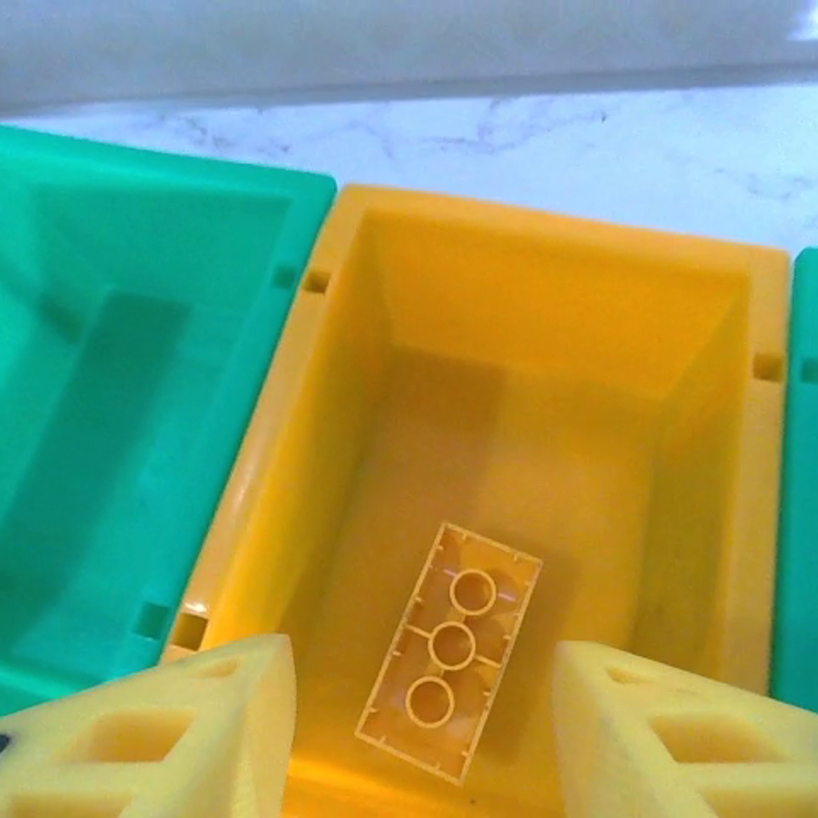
### If you had to point to where the yellow-orange bin at x=558, y=239 is, would you point right or left of centre?
Right.

### Pushing it toward the image centre, which direction does the yellow-orange bin at x=558, y=239 go: right or left?
Left.

